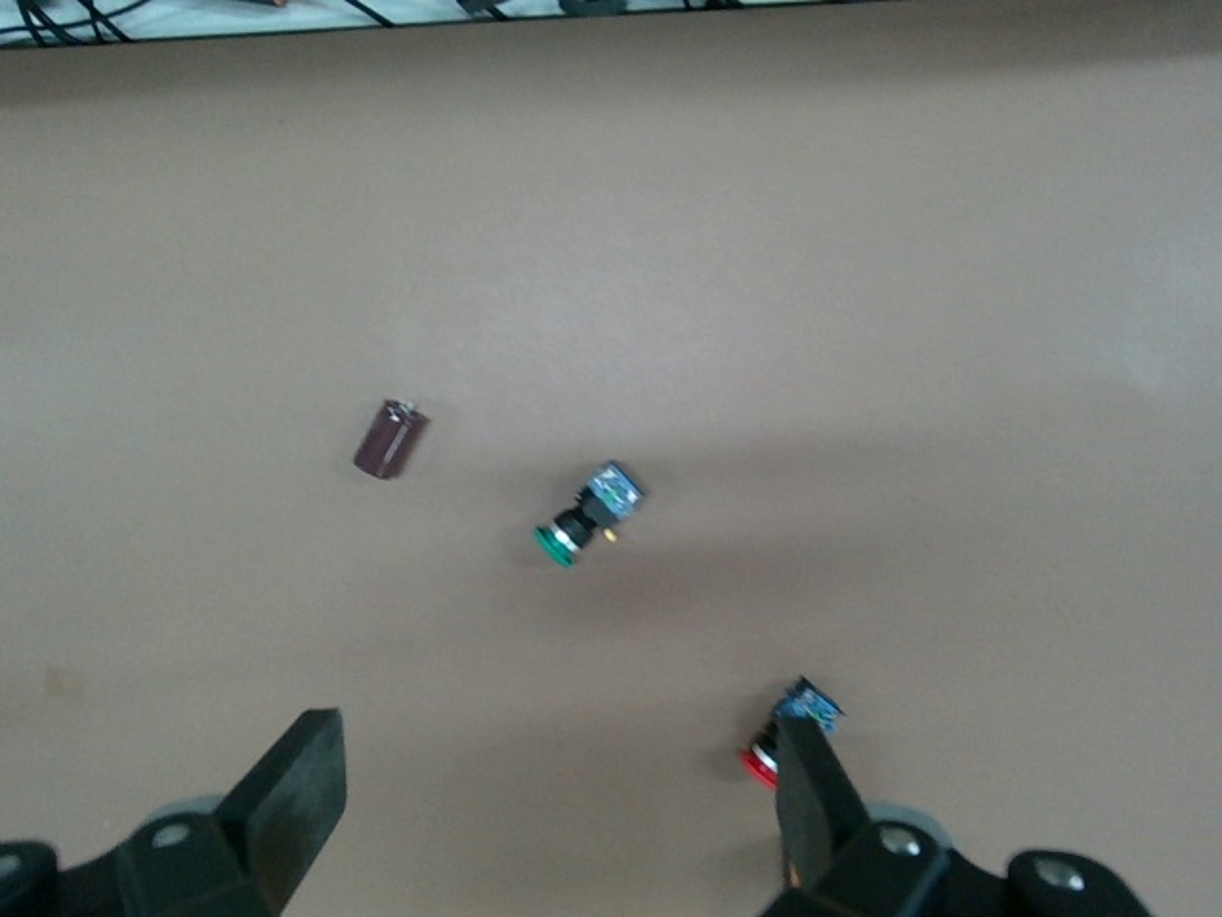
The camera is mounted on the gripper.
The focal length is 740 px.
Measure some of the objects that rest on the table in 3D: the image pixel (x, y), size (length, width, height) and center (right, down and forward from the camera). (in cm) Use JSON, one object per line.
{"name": "dark brown cylinder", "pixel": [398, 426], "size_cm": [5.5, 3.1, 2.5], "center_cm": [-15.5, -1.4, 52.8]}

